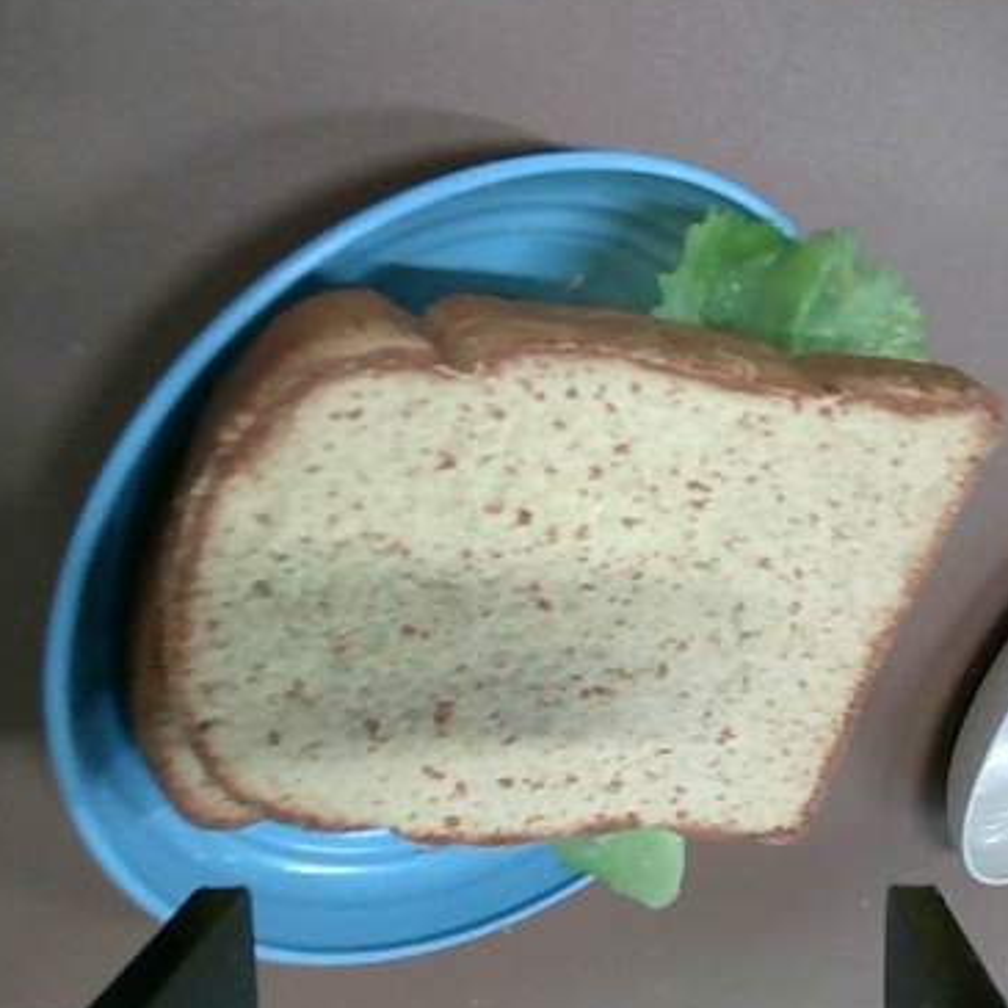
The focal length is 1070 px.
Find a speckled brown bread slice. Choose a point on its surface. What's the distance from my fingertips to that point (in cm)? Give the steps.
Where the fingertips would meet: pixel (574, 907), depth ≈ 16.4 cm
Speckled brown bread slice: pixel (553, 589), depth ≈ 20.0 cm
Forward = object depth − fingertip depth = 20.0 − 16.4 = 3.6 cm
Right of the fingertips ≈ -0.6 cm
Down from the fingertips ≈ -4.6 cm
Distance = √(forward² + right² + down²) = √(3.6² + (-0.6)² + (-4.6)²) = 5.9 cm
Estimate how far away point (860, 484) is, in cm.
20.7
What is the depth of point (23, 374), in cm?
18.2
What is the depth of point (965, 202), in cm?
30.7
